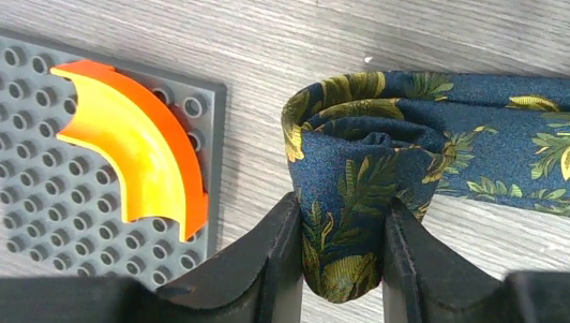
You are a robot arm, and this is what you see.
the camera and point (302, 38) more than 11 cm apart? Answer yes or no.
yes
